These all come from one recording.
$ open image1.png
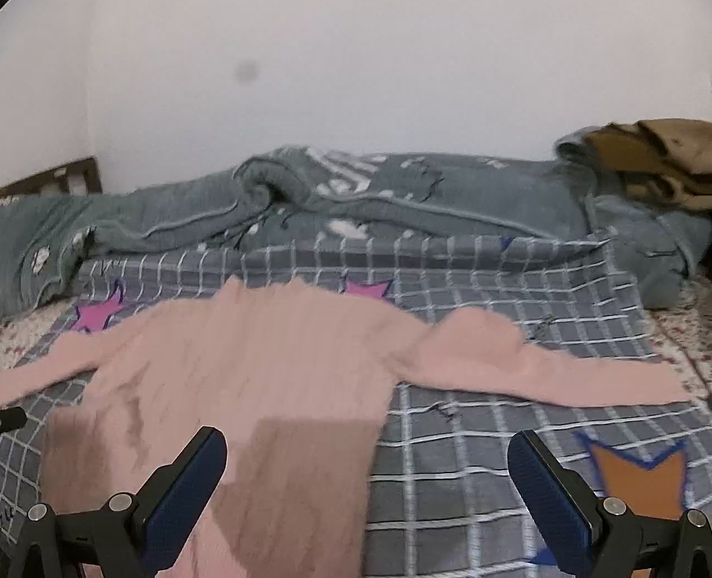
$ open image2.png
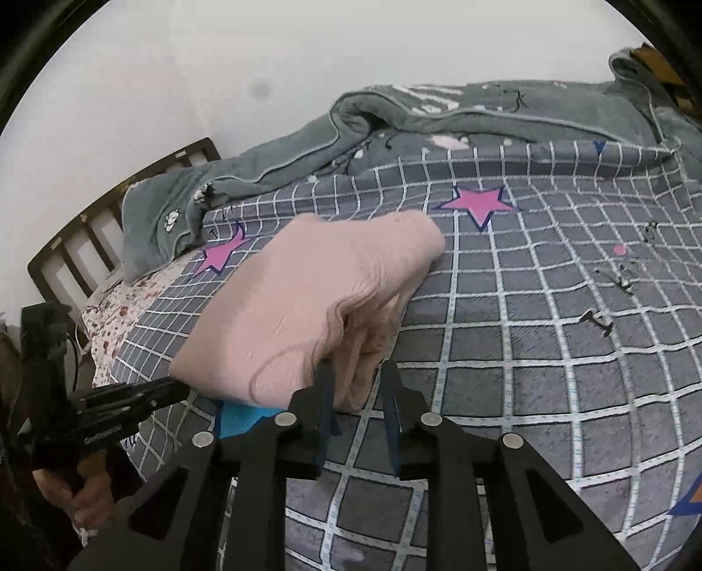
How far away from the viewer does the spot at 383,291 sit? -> 19.0 cm
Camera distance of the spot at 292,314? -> 17.7 cm
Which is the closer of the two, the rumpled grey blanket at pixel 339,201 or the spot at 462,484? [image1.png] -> the spot at 462,484
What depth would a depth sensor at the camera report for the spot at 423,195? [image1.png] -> 58.3 cm
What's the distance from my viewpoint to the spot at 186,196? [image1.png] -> 65.8 cm
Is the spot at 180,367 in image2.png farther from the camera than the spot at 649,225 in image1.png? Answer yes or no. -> no
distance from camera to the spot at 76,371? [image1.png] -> 33.6 cm
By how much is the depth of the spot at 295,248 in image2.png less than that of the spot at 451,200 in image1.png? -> 29.8 cm
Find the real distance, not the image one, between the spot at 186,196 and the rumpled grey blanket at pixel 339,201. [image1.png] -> 34.4 cm
